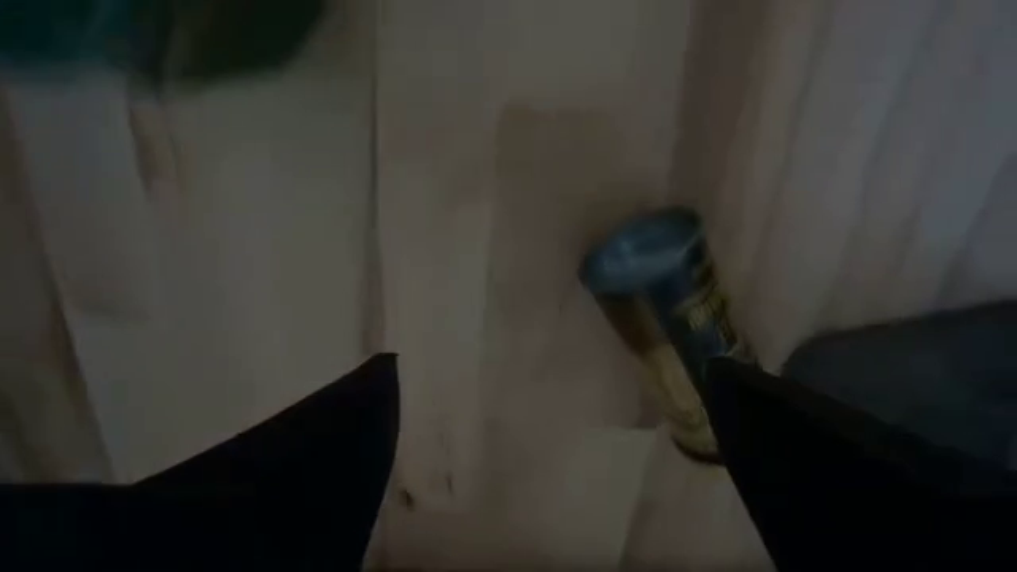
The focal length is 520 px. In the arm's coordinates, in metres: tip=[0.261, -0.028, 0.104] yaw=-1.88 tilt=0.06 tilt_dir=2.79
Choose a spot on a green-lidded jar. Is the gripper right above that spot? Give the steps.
Green-lidded jar: pixel (647, 275)
Going straight down, the gripper lands at: (538, 221)
Offset right in the picture ≈ 0.041 m
Offset up in the picture ≈ -0.014 m
Picture right, in the arm's axes = (cos(yaw), sin(yaw)) = (cos(-1.88), sin(-1.88)) = (-0.304, -0.953)
Picture up, in the arm's axes = (-sin(yaw), cos(yaw)) = (0.953, -0.304)
Move = offset right * picture right + offset up * picture up = 0.041 * (-0.304, -0.953) + (-0.014) * (0.953, -0.304) = (-0.026, -0.035) m
Goal = tip + move = (0.261, -0.028) + (-0.026, -0.035) = (0.235, -0.063) m
Distance to move = sqrt((-0.026)^2 + (-0.035)^2) = 0.044 m
Lined up (within 0.02 m)? 0.044 >= 0.02, so no
